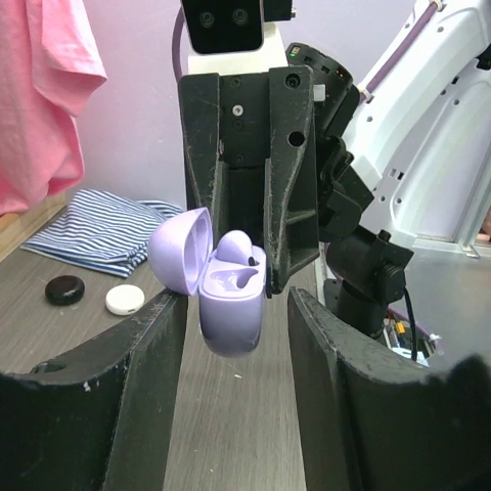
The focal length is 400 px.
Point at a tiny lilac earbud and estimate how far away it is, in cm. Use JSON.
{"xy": [235, 246], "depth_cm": 13.9}
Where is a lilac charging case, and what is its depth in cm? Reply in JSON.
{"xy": [185, 265], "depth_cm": 12.5}
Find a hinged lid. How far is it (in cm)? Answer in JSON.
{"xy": [181, 244], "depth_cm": 12.0}
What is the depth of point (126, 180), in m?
0.805
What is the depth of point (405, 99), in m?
0.336
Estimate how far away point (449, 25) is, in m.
0.325
